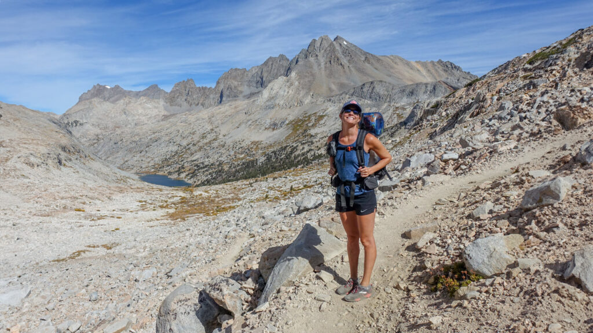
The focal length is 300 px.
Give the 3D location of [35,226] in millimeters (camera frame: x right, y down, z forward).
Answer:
(-23182, 5365, 26156)

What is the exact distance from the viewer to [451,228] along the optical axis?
8016 millimetres

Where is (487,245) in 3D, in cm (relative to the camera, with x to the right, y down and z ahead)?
(378, 156, 583)

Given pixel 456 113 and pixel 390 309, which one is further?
pixel 456 113

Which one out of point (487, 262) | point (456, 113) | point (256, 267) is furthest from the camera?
point (456, 113)

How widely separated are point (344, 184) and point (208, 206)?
1788 inches

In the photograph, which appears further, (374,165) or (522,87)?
(522,87)

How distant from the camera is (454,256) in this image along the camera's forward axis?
6676 mm

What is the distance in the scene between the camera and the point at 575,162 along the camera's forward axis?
8492 mm

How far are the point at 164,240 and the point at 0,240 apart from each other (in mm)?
12073

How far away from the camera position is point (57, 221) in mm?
28703

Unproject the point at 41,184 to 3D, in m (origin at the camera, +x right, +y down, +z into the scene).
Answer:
(-35.15, 2.51, 40.66)

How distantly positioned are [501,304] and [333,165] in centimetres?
383

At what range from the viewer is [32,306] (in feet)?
44.3

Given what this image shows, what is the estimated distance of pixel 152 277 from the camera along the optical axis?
15469 millimetres

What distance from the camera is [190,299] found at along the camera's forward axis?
31.0ft

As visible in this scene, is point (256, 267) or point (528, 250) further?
point (256, 267)

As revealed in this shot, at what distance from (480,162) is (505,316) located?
1044cm

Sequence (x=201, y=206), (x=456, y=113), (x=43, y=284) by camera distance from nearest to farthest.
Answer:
(x=43, y=284) → (x=456, y=113) → (x=201, y=206)

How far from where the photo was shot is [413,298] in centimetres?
602

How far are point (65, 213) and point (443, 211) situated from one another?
124 ft

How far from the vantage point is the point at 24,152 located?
47.0 metres

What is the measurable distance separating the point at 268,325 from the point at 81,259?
790 inches
